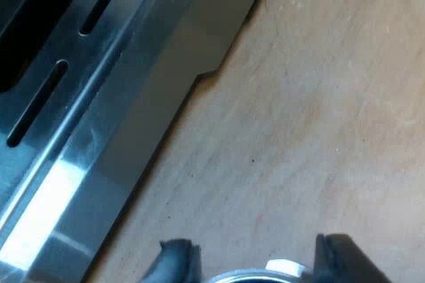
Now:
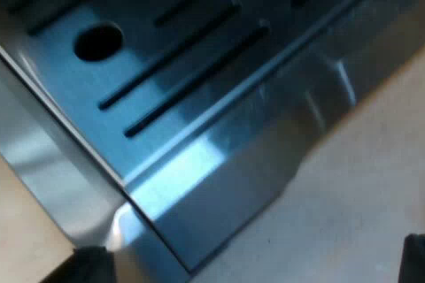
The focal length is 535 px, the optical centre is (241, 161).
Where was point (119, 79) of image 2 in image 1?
out of view
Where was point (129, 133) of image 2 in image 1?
out of view
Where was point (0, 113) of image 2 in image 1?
out of view
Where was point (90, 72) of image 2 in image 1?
out of view
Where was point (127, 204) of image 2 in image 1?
out of view
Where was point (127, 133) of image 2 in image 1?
out of view
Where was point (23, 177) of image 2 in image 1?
out of view
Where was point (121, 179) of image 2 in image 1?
out of view
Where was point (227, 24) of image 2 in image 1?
out of view
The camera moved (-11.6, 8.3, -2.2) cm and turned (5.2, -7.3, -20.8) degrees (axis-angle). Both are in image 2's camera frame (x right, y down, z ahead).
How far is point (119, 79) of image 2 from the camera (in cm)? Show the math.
Match in image 1: out of view, so can't triangulate
Estimated depth ~ 19.5 cm
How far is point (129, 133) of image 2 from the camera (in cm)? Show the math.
Match in image 1: out of view, so can't triangulate
Estimated depth ~ 18.6 cm
